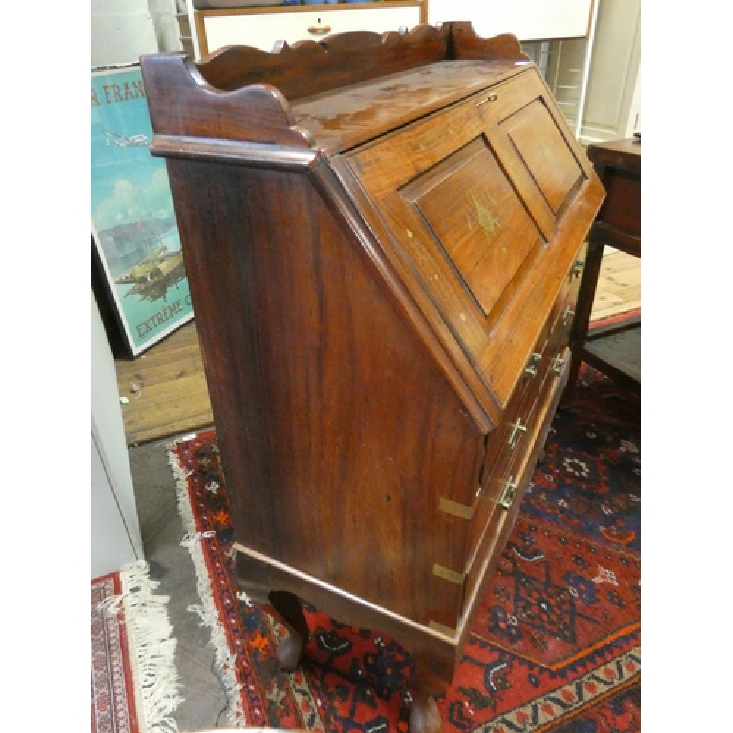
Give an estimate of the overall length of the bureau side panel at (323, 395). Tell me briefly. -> Roughly 742 mm at its longest.
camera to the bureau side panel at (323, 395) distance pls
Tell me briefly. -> About 1112 mm.
